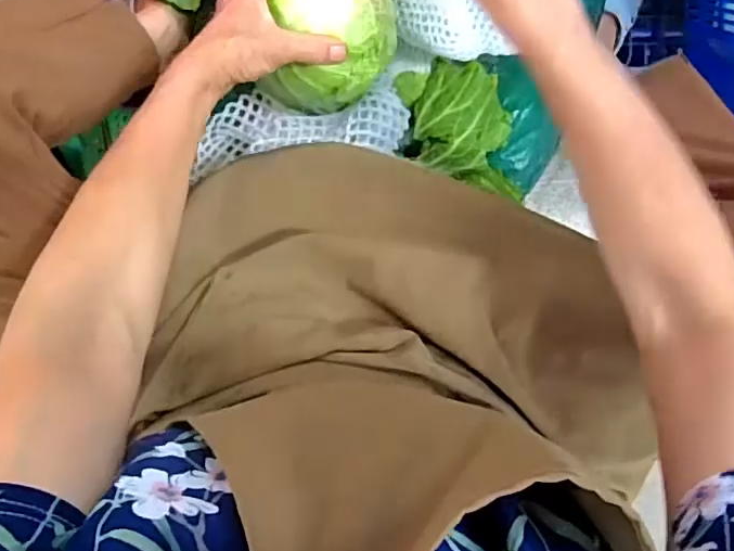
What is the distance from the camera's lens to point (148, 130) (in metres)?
0.39

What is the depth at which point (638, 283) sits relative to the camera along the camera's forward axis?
1.164ft

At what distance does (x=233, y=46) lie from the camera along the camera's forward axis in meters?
0.45

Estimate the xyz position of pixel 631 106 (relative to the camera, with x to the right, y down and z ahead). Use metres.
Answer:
(0.150, -0.086, 0.342)

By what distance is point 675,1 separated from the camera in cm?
76.9

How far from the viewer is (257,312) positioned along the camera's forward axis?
43.9 centimetres

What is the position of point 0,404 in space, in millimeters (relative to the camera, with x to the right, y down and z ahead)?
(-156, 62, 257)

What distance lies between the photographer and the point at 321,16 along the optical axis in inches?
18.97

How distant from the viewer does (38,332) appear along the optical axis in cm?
29.8

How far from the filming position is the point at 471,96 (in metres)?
0.62

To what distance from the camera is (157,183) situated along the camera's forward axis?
383 millimetres

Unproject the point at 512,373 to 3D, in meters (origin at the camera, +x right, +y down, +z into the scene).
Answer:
(0.101, 0.068, 0.448)
